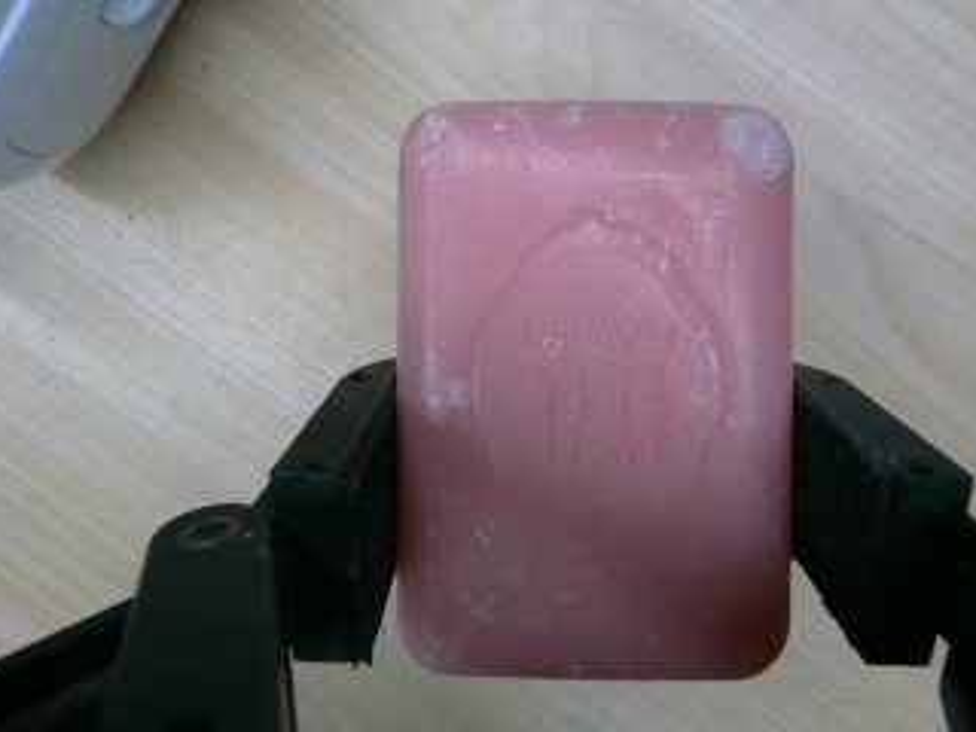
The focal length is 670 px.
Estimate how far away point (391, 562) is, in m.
0.086
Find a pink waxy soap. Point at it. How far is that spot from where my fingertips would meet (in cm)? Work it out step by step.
Where the fingertips would meet: pixel (582, 404), depth ≈ 11.2 cm
Pink waxy soap: pixel (596, 215), depth ≈ 8.1 cm
Ahead = object depth − fingertip depth = 8.1 − 11.2 = -3.1 cm
Right of the fingertips ≈ -0.1 cm
Down from the fingertips ≈ -2.5 cm
Total distance = √(ahead² + right² + down²) = √((-3.1)² + (-0.1)² + (-2.5)²) = 4.0 cm
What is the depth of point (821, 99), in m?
0.162
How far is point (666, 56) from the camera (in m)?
0.162
